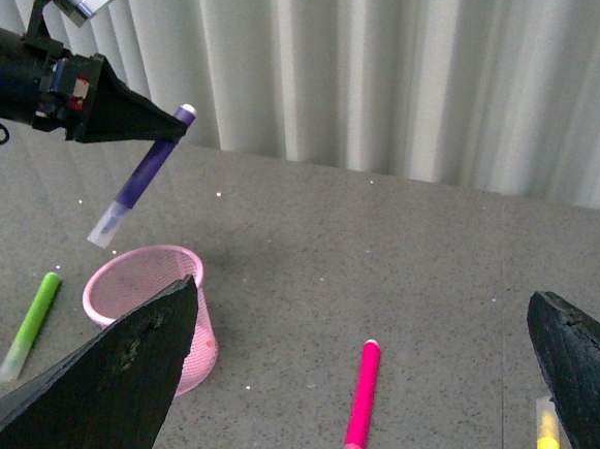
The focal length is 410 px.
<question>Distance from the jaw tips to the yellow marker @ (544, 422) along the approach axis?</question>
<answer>11.7 centimeters</answer>
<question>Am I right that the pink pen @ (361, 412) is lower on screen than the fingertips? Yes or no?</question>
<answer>yes</answer>
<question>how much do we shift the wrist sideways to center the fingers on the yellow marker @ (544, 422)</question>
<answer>16.0 centimeters to the right</answer>
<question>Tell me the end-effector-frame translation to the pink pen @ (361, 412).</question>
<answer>1.7 centimeters to the right, 23.6 centimeters down, 12.5 centimeters forward</answer>
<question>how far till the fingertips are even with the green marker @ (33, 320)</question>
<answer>22.0 centimeters</answer>
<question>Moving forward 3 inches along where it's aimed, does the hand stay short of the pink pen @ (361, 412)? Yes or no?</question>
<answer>yes</answer>
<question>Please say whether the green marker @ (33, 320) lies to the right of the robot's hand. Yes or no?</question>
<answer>no</answer>
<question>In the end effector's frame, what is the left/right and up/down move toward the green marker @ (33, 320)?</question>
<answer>30.7 centimeters to the left, 23.5 centimeters down</answer>
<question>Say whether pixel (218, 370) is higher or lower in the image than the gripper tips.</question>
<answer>lower</answer>
